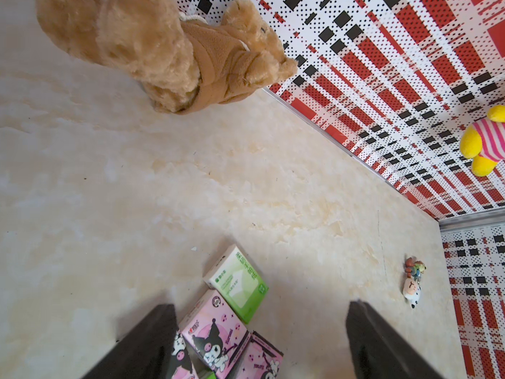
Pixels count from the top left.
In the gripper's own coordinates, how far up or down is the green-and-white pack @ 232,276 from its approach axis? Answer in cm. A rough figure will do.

down by 15 centimetres

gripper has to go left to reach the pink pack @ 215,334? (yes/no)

yes

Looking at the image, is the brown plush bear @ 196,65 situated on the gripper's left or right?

left

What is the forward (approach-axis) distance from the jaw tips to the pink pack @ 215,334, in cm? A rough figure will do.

10 centimetres

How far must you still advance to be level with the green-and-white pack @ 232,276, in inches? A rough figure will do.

6 inches

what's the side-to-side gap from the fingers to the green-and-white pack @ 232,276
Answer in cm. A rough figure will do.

left by 3 centimetres

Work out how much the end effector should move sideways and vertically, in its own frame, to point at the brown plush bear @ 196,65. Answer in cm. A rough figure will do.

left by 7 centimetres, then up by 7 centimetres

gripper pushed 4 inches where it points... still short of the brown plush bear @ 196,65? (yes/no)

yes

